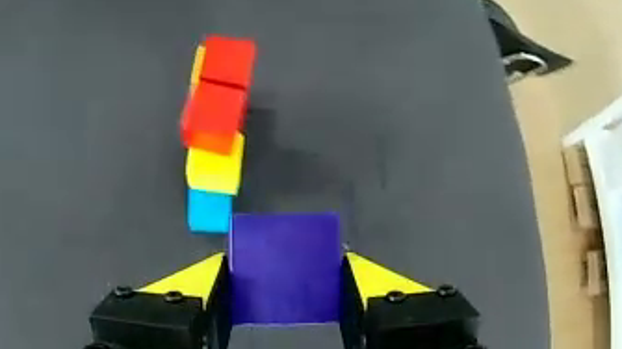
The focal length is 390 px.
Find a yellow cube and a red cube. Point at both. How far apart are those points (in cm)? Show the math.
Yellow cube: pixel (210, 171), depth ≈ 23.1 cm
Red cube: pixel (216, 106), depth ≈ 20.6 cm
Difference across the image ≈ 3.9 cm
Depth difference = 23.1 - 20.6 = 2.5 cm
Total distance = sqrt(difference across the image^2 + depth difference^2) = sqrt(3.9^2 + 2.5^2) = 4.6 cm
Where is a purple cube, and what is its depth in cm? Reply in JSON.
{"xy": [285, 255], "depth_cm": 11.6}
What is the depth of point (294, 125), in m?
0.344
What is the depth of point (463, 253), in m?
0.315
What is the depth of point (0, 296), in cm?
22.3
